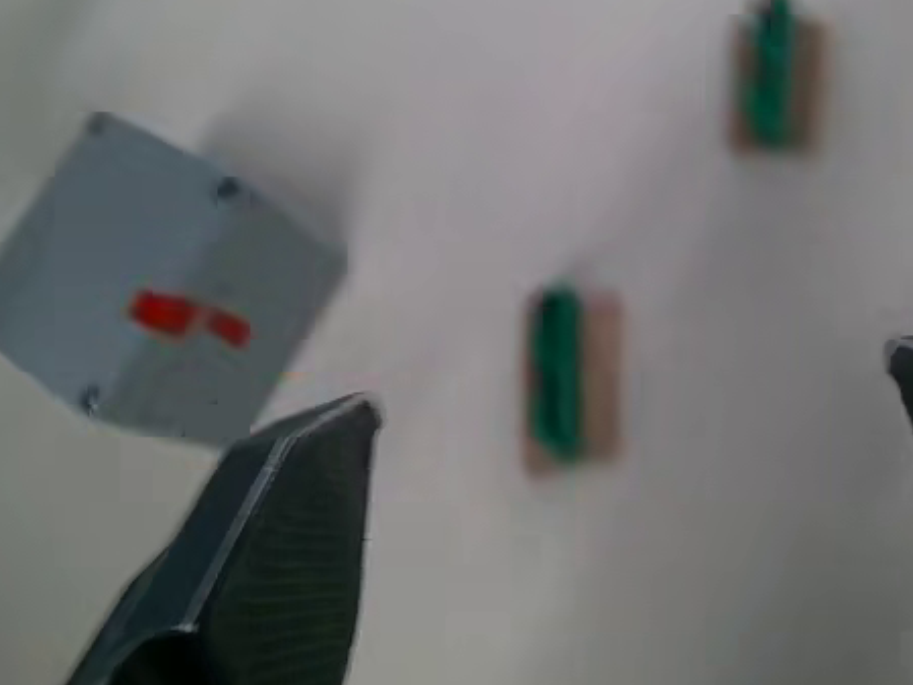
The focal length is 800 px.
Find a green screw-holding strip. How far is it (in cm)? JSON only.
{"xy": [560, 309], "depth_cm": 21.9}
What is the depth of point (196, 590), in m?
0.063
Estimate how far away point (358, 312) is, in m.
0.248
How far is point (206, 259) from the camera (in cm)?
20.9
